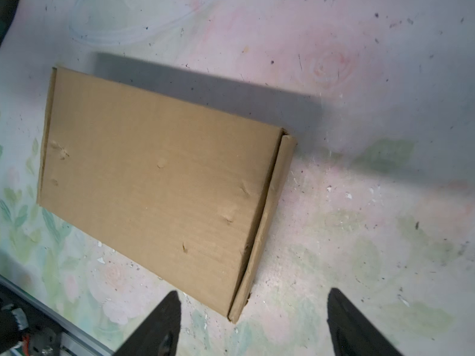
Query: Wider than 35 cm? I mean the cardboard at (163,173).
A) No
B) Yes
Result: A) No
